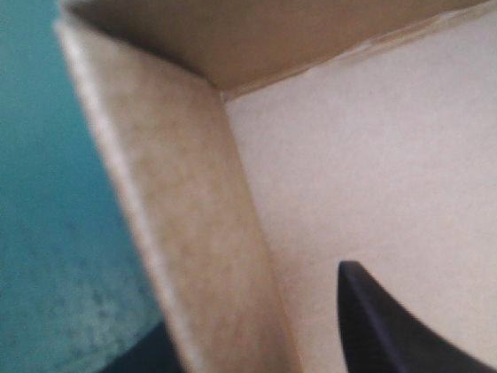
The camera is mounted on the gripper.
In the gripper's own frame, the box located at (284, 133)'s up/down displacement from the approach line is 31 mm up.
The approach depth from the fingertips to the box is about 56 mm.
